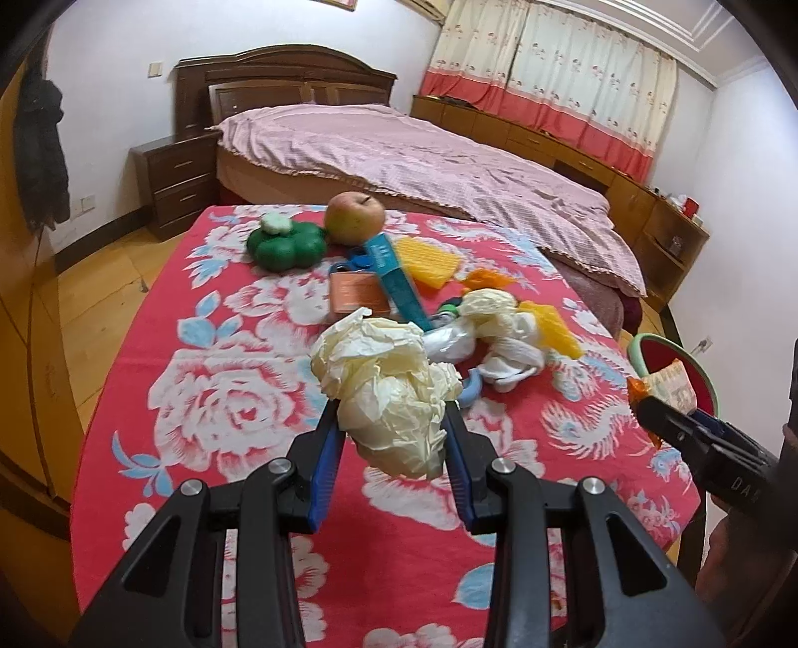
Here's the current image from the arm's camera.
To grasp the apple, the gripper must open about 7.1 centimeters.
The orange box at (354, 294) is at a depth of 23.3 centimeters.
In the comparison between the apple and the teal box at (396, 282), the closer to the camera is the teal box.
